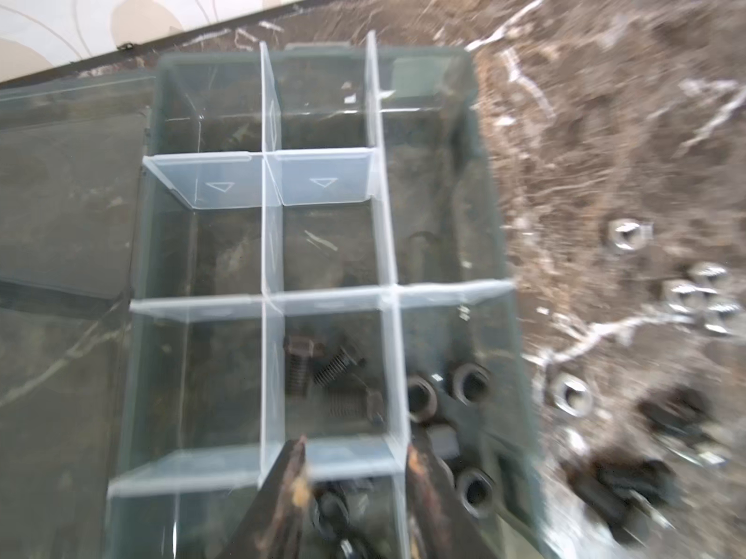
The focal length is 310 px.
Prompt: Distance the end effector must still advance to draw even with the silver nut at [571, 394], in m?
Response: Approx. 0.081 m.

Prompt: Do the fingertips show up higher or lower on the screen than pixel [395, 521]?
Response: Higher.

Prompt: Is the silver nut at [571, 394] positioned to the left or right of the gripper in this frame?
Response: Right.

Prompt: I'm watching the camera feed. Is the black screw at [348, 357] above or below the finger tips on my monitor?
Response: Above.

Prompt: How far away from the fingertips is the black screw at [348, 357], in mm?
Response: Approx. 103 mm.

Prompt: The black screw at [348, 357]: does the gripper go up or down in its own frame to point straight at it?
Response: Down.

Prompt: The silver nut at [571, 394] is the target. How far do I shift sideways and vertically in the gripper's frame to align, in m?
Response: Right 0.135 m, down 0.062 m.

